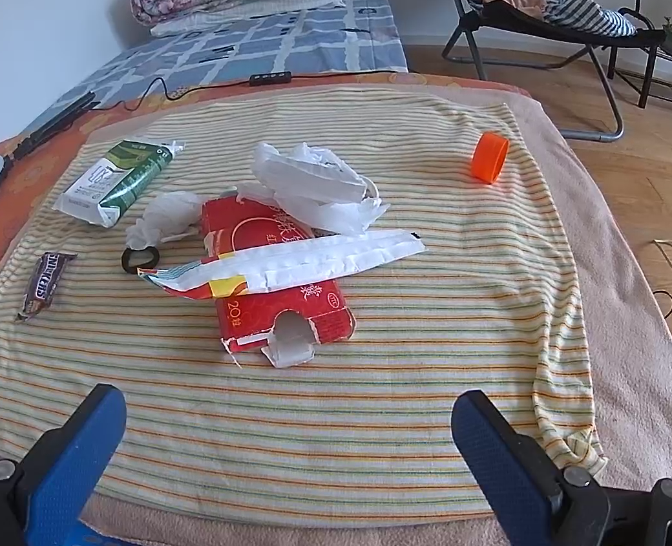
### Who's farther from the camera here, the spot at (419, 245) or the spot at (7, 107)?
The spot at (7, 107)

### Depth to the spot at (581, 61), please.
149.3 centimetres

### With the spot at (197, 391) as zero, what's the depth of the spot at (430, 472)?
-3.9 centimetres

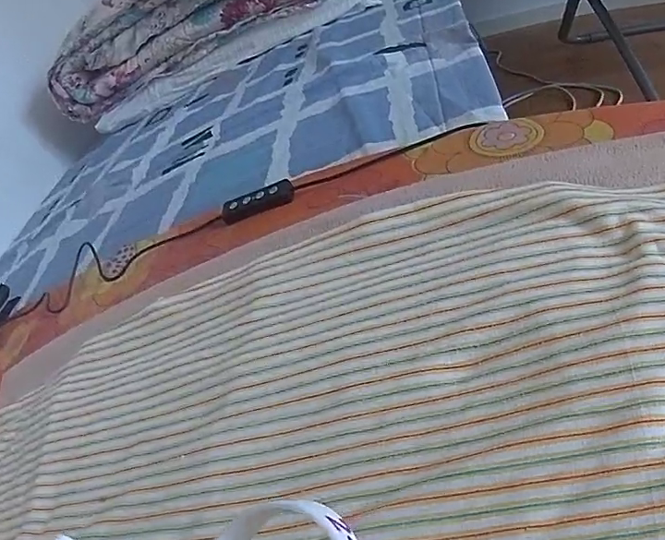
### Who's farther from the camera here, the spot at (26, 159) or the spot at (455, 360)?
The spot at (26, 159)

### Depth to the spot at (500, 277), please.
29.4 centimetres

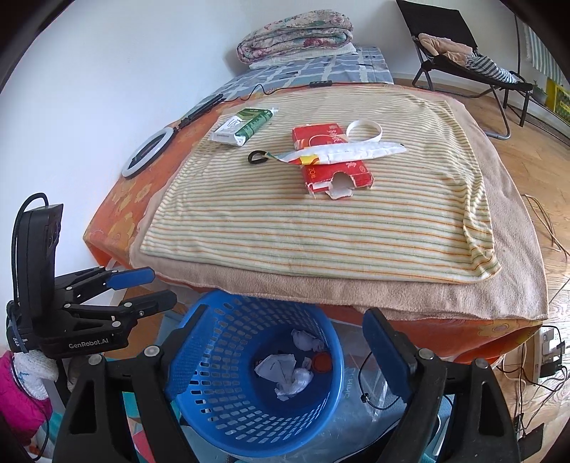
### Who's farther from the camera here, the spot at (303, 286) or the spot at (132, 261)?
The spot at (132, 261)

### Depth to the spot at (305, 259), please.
23.2 centimetres

